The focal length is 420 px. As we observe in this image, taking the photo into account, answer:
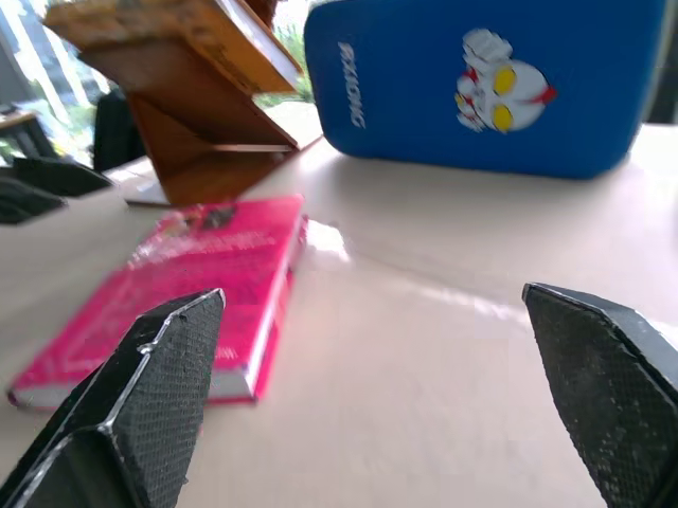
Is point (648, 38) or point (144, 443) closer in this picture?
point (144, 443)

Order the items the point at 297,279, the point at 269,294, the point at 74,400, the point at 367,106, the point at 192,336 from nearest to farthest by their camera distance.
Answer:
1. the point at 74,400
2. the point at 192,336
3. the point at 269,294
4. the point at 297,279
5. the point at 367,106

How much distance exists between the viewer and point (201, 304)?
90 millimetres

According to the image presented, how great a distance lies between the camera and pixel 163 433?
0.068 m

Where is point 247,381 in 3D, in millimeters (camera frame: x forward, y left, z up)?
(228, 47, -70)

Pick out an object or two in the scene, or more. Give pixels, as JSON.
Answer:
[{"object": "pink book", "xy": [190, 285]}, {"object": "bookshelf", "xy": [200, 128]}]

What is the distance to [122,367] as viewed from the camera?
0.065m

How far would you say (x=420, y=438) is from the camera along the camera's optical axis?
0.653ft

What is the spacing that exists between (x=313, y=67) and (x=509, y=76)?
0.228 meters

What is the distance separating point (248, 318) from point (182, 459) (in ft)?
0.609

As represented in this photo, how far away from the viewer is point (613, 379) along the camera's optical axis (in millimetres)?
68

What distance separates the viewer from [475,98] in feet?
1.295

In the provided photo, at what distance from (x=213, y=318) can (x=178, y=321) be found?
0.019 m

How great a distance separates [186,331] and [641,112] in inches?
15.60

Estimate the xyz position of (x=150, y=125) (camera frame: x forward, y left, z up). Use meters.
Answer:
(0.568, 0.249, 0.176)

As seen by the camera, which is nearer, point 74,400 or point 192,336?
point 74,400

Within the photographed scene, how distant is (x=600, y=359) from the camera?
72mm

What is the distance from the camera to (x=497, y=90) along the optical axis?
0.379 m
